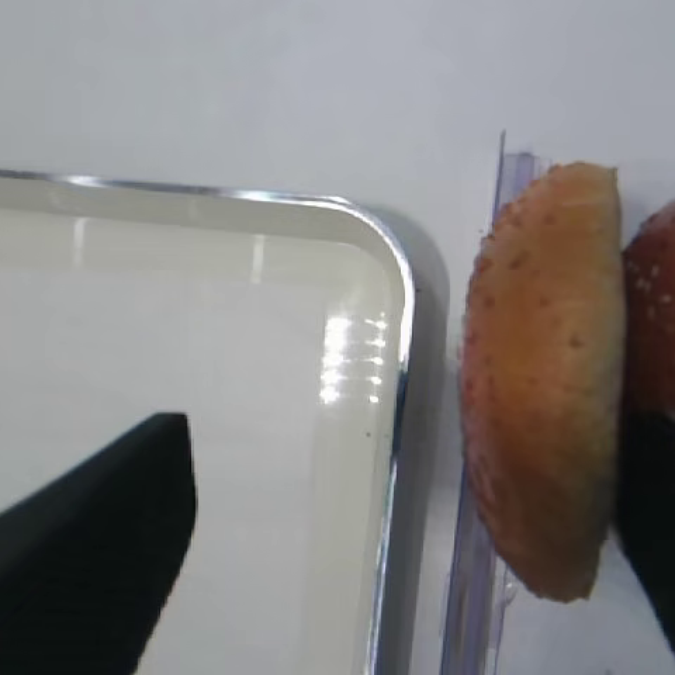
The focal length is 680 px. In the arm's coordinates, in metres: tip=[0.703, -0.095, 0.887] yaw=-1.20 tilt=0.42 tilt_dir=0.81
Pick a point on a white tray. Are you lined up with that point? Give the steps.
White tray: pixel (251, 312)
Where the gripper would land: (459, 395)
Gap right in the picture: about -0.069 m
Gap up in the picture: about 0.025 m
Picture right, in the arm's axes = (cos(yaw), sin(yaw)) = (cos(-1.20), sin(-1.20)) = (0.362, -0.932)
Picture up, in the arm's axes = (-sin(yaw), cos(yaw)) = (0.932, 0.362)
Move = gap right * picture right + gap up * picture up = -0.069 * (0.362, -0.932) + 0.025 * (0.932, 0.362) = (-0.002, 0.073) m
Target = tip + move = (0.703, -0.095) + (-0.002, 0.073) = (0.701, -0.022) m
Length of the move = sqrt((-0.002)^2 + 0.073^2) = 0.073 m
Lined up (within 0.02 m)? 0.073 >= 0.02, so no
